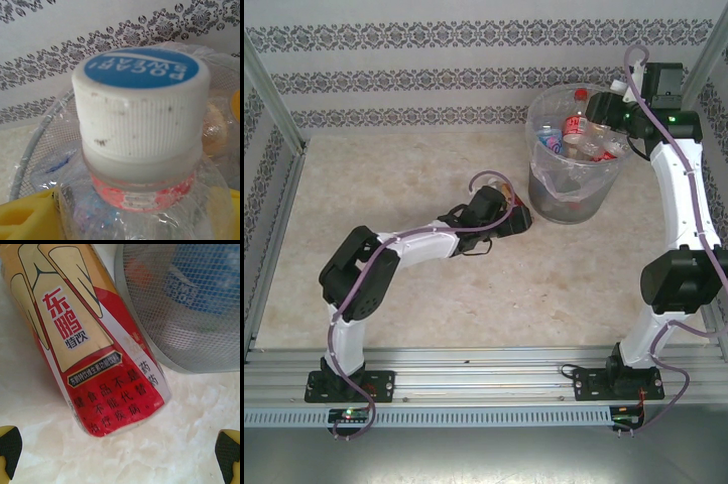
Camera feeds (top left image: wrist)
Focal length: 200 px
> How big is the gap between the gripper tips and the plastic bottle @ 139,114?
Roughly 5.4 centimetres
